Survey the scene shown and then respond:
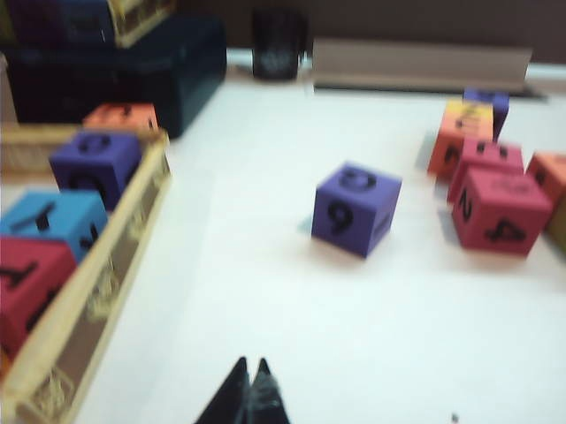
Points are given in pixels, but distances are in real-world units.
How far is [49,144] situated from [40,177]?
0.038 m

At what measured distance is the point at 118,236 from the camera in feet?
0.823

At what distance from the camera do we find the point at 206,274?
0.943 feet

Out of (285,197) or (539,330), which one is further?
(285,197)

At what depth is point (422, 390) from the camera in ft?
0.731

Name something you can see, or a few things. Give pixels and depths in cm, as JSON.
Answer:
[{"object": "lone purple block", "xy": [355, 209], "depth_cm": 28.8}, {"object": "wooden tray", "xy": [107, 283], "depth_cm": 24.8}]

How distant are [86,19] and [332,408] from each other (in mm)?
432

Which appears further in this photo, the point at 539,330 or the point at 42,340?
the point at 539,330

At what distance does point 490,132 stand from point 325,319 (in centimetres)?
26.7

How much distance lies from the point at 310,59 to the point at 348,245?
489 mm

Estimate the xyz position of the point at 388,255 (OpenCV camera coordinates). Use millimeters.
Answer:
(77, 33, 314)

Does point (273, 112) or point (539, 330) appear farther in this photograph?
point (273, 112)

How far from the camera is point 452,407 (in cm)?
21.6

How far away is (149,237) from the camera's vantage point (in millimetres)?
316

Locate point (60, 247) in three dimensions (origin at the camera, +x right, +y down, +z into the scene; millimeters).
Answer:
(-130, 20, 229)

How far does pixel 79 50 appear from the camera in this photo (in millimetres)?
419

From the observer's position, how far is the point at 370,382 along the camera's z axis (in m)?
0.225

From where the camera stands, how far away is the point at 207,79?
0.532m
